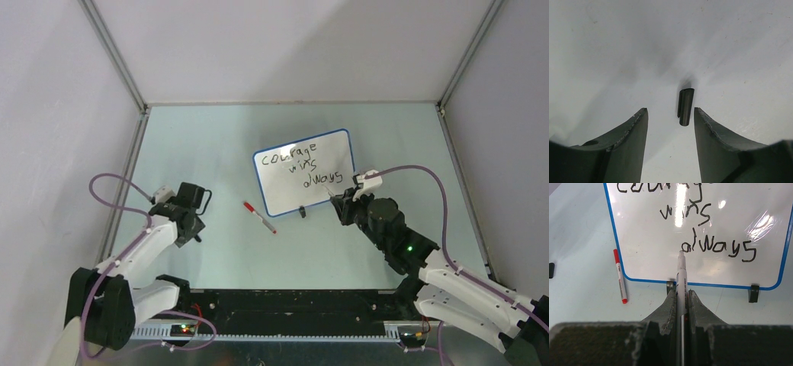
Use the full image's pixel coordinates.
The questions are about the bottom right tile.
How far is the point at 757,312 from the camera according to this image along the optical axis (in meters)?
0.279

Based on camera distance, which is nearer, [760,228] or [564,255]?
[760,228]

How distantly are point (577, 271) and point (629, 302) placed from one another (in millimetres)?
176

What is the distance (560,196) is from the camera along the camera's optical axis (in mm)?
588

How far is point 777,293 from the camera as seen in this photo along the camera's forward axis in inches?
11.10

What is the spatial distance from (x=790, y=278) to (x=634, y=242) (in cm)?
30.1

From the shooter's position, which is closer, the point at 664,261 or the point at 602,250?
the point at 664,261

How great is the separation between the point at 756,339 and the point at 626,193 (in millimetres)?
304

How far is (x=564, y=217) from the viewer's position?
53.4cm

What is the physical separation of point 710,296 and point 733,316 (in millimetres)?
55

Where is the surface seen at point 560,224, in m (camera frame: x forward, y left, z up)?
(0.523, 0.336, 0.152)

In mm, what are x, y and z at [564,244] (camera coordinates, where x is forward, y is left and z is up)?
(481, 298, 84)

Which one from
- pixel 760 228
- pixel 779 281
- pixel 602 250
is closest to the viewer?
pixel 760 228

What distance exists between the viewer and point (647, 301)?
0.343 metres

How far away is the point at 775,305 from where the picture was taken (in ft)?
0.903

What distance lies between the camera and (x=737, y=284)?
282 mm

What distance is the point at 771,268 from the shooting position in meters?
0.252
